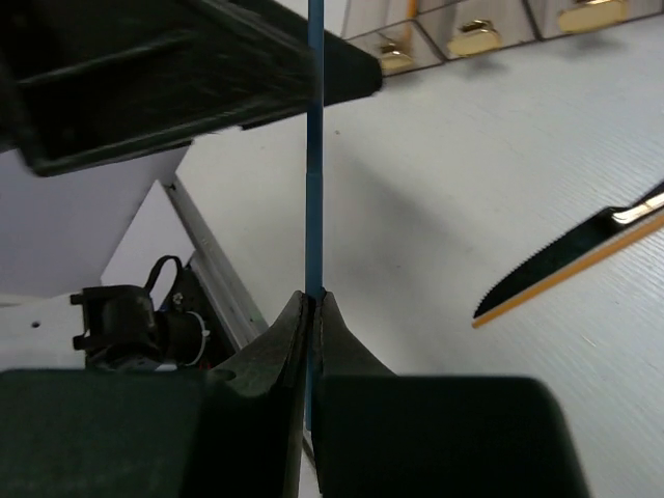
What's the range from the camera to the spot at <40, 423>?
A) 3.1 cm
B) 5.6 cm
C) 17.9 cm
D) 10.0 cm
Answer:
A
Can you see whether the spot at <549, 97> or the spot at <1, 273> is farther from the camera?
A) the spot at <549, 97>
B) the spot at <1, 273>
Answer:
B
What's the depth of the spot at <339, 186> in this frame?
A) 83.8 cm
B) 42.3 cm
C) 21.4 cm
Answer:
B
